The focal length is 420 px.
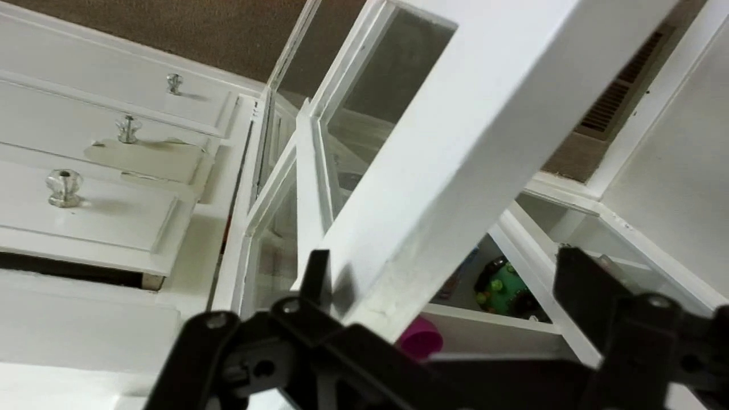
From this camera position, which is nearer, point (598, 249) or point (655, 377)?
point (655, 377)

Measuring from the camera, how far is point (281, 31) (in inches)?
39.11

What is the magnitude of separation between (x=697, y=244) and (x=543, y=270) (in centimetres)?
62.3

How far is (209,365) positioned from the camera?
91mm

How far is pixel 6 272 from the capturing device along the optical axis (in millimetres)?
333

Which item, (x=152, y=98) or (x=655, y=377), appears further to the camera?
(x=152, y=98)

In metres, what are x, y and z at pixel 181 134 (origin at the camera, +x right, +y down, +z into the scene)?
(-0.288, -0.114, 0.646)

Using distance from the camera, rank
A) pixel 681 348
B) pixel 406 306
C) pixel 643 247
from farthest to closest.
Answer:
1. pixel 643 247
2. pixel 406 306
3. pixel 681 348

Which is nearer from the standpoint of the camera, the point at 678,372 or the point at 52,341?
the point at 678,372

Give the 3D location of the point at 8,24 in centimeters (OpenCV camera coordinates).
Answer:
(-66.9, -34.3, 77.9)

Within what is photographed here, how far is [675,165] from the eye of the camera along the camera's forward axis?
114.9cm

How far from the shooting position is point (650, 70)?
121.7cm

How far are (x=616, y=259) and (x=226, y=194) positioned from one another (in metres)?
1.032

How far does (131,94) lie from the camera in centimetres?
70.7

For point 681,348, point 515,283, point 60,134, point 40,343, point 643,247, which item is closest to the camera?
point 681,348

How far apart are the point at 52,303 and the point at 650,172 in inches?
55.00

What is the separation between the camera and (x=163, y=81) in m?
0.810

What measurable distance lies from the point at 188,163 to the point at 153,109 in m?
0.184

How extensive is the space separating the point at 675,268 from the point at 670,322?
1.196 metres

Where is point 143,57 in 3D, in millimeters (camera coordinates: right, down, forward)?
(-475, -318, 883)

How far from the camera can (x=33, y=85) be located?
608 mm

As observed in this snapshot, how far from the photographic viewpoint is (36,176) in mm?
415
